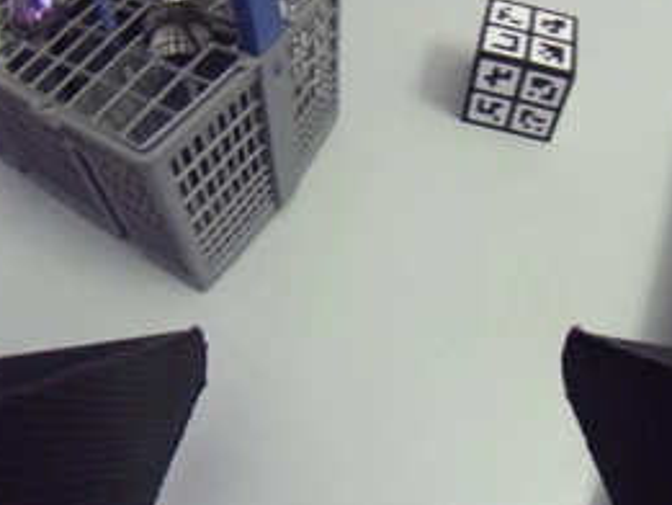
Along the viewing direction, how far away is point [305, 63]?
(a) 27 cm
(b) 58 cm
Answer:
a
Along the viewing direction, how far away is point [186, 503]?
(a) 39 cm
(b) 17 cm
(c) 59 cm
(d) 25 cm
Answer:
d
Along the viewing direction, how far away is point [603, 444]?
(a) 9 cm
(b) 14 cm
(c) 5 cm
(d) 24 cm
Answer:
a
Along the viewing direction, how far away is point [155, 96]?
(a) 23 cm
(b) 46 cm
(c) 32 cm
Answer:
a
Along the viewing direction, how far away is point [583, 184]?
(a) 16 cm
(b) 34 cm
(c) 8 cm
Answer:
b
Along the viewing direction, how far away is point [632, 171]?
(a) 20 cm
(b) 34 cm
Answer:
b
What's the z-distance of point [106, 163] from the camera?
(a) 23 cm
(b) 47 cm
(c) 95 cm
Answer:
a
